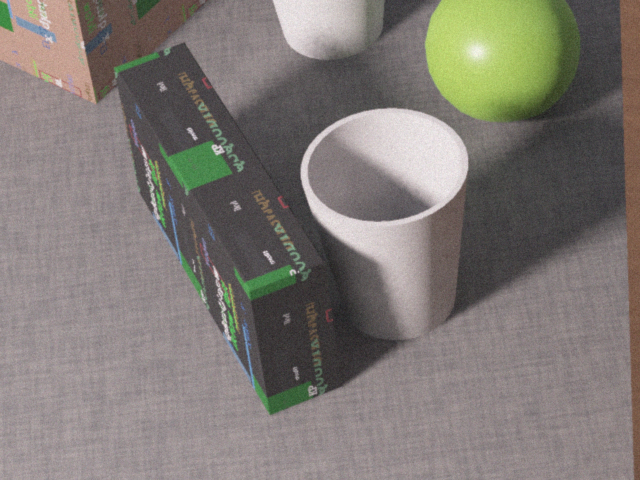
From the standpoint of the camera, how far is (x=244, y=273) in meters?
1.312

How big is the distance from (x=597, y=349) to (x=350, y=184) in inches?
5.59

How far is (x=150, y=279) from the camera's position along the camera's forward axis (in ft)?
4.715

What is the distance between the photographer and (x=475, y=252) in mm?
1428

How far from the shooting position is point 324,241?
1359 millimetres

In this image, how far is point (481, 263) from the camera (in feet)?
4.668

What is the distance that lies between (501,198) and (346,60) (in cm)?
13.5

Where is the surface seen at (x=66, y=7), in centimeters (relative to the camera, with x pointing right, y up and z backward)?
(-13.0, 11.9, -148.6)

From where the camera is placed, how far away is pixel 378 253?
4.387ft

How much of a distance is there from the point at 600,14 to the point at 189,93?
0.854 ft

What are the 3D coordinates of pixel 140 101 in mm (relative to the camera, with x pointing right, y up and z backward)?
(-87, 67, -1399)

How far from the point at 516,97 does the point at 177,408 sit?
0.237 meters

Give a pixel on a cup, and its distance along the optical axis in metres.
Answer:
[383, 185], 1.399 metres

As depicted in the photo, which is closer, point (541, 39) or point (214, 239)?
point (214, 239)

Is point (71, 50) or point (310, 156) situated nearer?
point (310, 156)

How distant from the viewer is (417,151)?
54.40 inches

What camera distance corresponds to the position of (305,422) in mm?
1362
